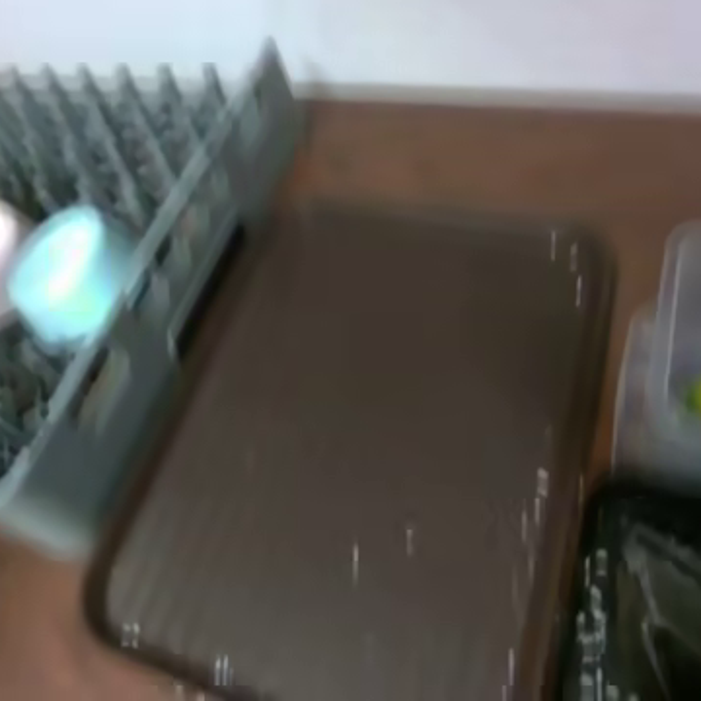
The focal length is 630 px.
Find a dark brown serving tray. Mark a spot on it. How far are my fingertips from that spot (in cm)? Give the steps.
Where the fingertips would meet: at (290, 580), depth ≈ 9.5 cm
Dark brown serving tray: at (330, 567), depth ≈ 41.1 cm
Forward = object depth − fingertip depth = 41.1 − 9.5 = 31.6 cm
Right of the fingertips ≈ 2.5 cm
Down from the fingertips ≈ 10.8 cm
Total distance = √(forward² + right² + down²) = √(31.6² + 2.5² + 10.8²) = 33.5 cm
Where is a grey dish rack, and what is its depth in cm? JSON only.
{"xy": [166, 152], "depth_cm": 66.4}
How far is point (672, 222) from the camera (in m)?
0.475
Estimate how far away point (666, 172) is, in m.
0.501
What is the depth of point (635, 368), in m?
0.421
